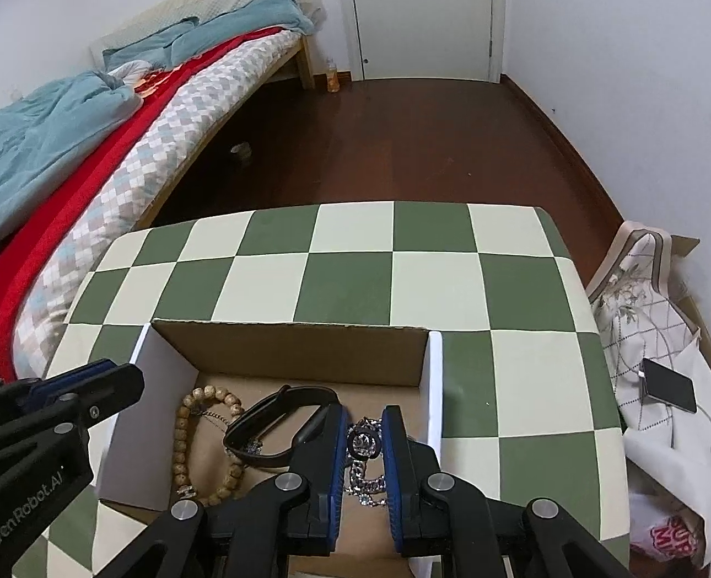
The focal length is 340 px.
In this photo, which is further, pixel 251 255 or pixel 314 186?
pixel 314 186

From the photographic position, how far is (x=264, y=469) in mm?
190

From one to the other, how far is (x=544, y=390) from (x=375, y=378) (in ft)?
0.39

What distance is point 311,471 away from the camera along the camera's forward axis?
0.251ft

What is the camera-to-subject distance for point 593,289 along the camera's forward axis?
558mm

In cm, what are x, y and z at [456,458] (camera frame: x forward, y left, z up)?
(18.5, -6.3, -10.3)

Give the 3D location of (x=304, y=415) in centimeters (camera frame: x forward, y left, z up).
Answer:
(21.4, 3.4, -8.3)

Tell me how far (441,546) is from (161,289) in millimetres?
337

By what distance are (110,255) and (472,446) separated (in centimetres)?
46.1

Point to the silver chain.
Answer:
(365,483)

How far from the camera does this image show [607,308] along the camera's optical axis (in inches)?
19.09

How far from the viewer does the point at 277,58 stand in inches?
44.56

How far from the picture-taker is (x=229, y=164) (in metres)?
1.35

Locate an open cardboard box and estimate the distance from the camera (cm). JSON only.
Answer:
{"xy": [310, 348], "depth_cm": 19.1}

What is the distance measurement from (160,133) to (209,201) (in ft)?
1.99

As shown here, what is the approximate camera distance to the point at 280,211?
13.86 inches

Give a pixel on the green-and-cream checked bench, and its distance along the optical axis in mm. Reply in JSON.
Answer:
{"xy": [420, 273], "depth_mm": 277}

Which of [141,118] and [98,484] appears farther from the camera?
[141,118]

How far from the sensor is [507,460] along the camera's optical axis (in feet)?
0.58

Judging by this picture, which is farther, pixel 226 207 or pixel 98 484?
pixel 226 207
